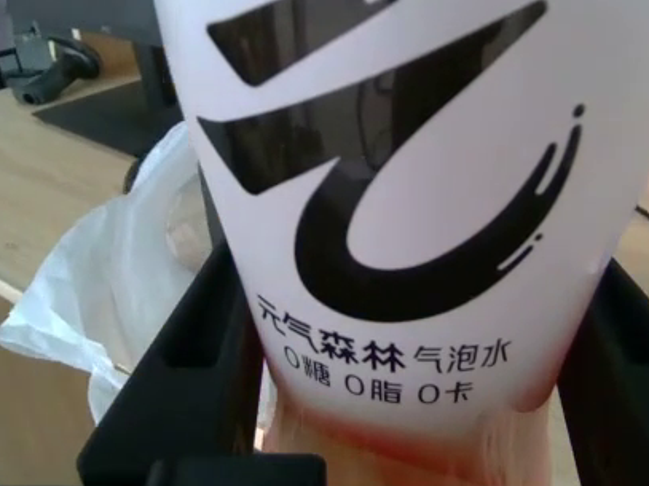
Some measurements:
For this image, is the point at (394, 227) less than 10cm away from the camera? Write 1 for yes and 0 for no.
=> 1
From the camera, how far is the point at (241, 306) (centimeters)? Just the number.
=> 9.3
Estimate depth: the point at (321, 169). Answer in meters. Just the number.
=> 0.058
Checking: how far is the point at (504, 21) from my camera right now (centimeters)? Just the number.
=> 4.6
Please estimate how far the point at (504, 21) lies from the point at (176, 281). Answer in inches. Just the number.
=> 13.3
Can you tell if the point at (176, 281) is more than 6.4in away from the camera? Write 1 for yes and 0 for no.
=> 1
